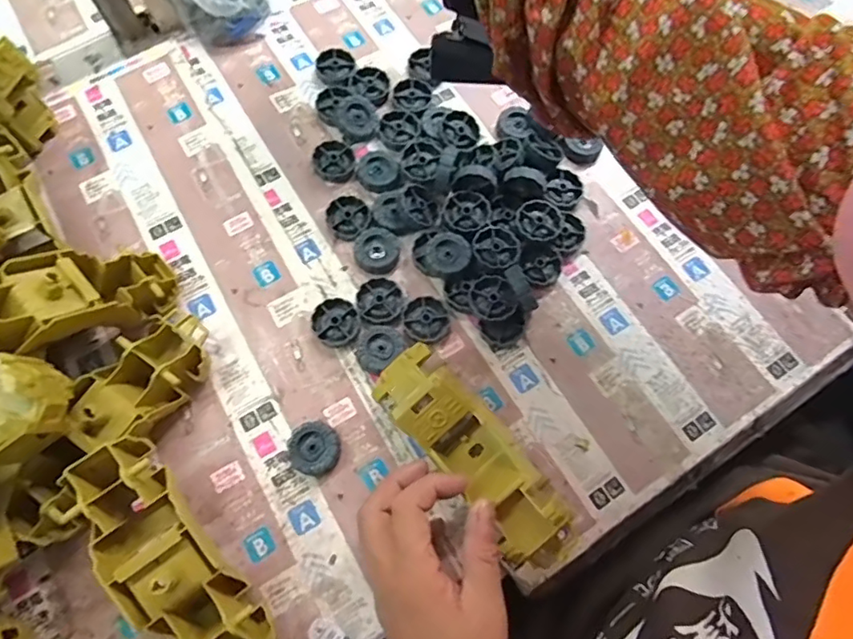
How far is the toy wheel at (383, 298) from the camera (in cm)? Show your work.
Opposite edges: (356, 300), (405, 300)
Physical size ≈ 4.0 cm
Apparent size = 405 - 356 = 49 px
Focal length ≈ 540 px
Depth = focal length * physical size / apparent size = 540 * 4.0 / 49 = 44.1 cm
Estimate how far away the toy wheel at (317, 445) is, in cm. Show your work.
Opposite edges: (317, 420), (317, 478)
Physical size ≈ 4.4 cm
Apparent size = 478 - 420 = 58 px
Depth = focal length * physical size / apparent size = 540 * 4.4 / 58 = 41.0 cm
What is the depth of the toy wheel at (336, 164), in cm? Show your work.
Opposite edges: (311, 161), (355, 161)
Physical size ≈ 4.0 cm
Apparent size = 355 - 311 = 44 px
Depth = focal length * physical size / apparent size = 540 * 4.0 / 44 = 49.1 cm
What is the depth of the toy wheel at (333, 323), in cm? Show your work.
Opposite edges: (310, 322), (361, 322)
Physical size ≈ 4.1 cm
Apparent size = 361 - 310 = 51 px
Depth = focal length * physical size / apparent size = 540 * 4.1 / 51 = 43.4 cm
